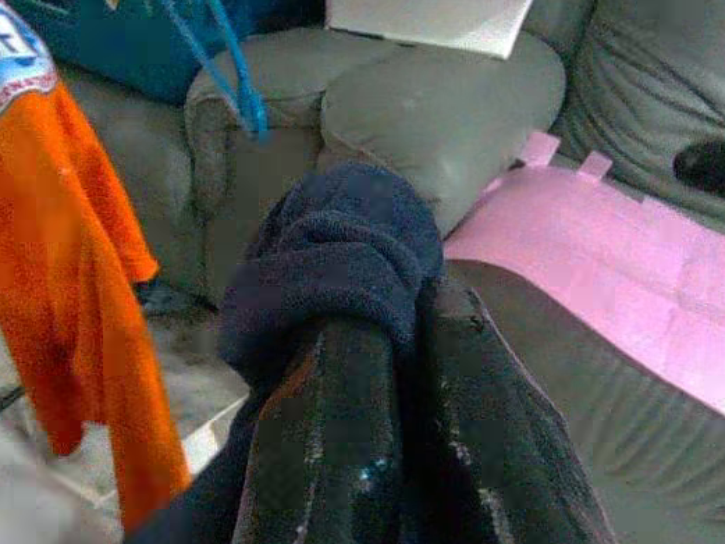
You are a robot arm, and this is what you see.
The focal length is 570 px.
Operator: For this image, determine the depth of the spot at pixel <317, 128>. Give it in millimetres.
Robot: 757 mm
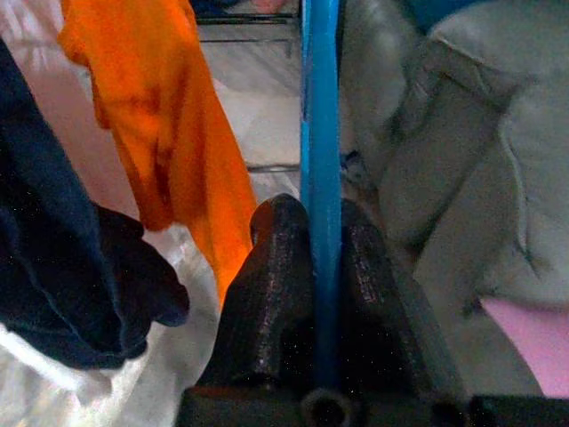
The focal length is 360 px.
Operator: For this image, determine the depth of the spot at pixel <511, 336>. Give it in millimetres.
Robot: 354 mm
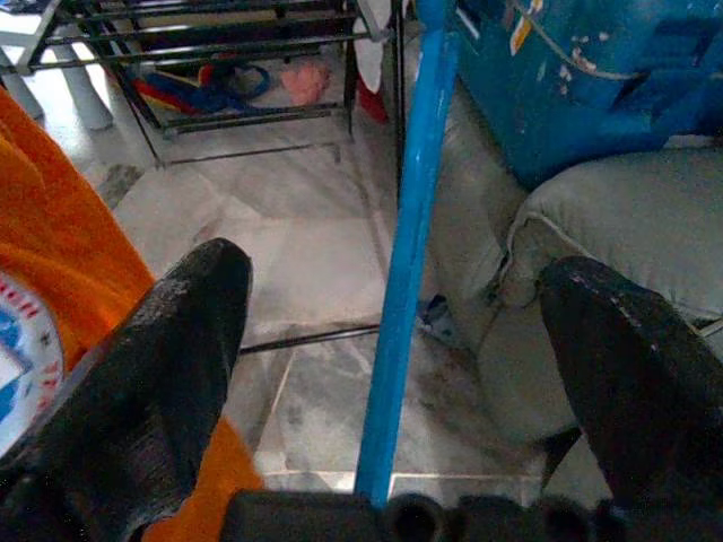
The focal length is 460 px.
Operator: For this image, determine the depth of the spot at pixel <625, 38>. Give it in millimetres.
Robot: 385 mm
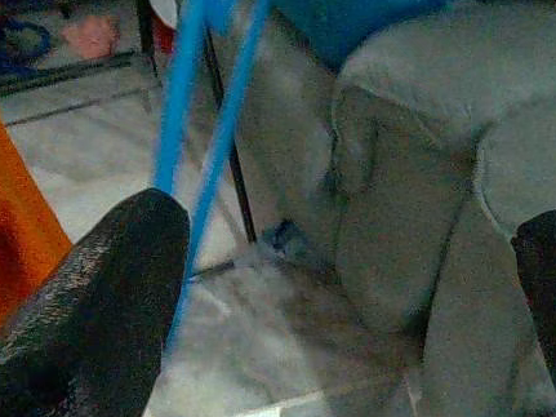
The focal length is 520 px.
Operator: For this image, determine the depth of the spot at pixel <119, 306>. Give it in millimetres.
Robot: 70 mm
